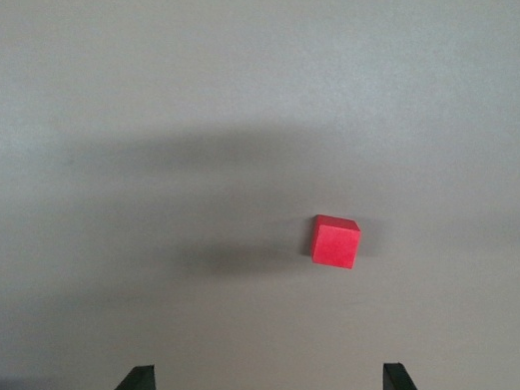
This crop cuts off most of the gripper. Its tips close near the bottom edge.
end effector lateral offset to the red cube: 47 mm right
